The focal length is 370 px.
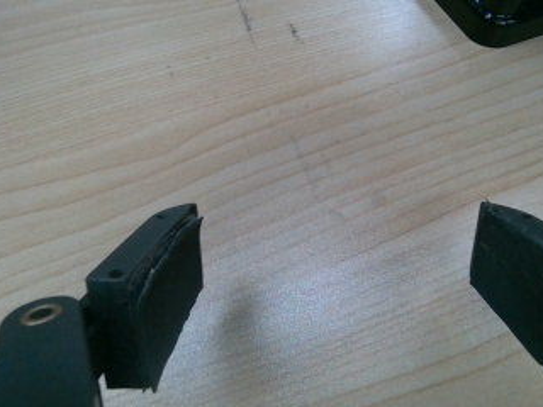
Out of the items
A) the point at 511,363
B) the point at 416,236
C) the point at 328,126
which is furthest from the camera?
the point at 328,126

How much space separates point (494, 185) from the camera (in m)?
0.13

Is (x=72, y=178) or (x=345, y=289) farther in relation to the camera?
(x=72, y=178)

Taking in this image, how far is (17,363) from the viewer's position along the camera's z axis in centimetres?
5.3

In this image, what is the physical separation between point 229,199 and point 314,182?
0.03 m

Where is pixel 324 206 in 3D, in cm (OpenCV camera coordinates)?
(2.0, 0.1, 13.8)

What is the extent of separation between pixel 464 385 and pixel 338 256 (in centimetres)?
5.4

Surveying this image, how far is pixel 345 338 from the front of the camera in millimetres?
116

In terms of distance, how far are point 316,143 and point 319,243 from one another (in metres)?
0.04

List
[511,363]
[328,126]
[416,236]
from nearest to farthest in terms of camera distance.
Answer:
[511,363] < [416,236] < [328,126]

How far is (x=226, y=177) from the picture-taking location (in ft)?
0.49

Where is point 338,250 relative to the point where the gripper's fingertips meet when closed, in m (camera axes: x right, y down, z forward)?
(0.006, 0.009, 0.017)

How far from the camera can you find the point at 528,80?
6.06 inches

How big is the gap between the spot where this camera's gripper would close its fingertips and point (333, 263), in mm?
21

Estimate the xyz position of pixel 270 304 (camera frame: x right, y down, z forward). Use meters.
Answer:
(0.000, 0.034, 0.124)

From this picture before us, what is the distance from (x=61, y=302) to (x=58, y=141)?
0.12 metres

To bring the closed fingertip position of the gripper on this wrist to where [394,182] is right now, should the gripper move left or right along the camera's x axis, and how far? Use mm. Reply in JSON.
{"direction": "right", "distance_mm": 30}

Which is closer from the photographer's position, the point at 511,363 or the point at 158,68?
the point at 511,363

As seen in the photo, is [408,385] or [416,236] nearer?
[408,385]

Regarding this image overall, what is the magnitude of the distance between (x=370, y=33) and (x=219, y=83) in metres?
0.08

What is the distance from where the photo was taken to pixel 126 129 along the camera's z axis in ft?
0.55

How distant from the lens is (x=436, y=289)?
119mm

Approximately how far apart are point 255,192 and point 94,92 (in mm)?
97

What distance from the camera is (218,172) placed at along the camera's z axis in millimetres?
151

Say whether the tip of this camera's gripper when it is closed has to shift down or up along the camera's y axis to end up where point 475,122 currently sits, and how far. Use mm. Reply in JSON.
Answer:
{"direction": "up", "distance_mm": 41}

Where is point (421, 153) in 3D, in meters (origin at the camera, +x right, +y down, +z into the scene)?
(0.060, -0.020, 0.143)

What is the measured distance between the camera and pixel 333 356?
114mm
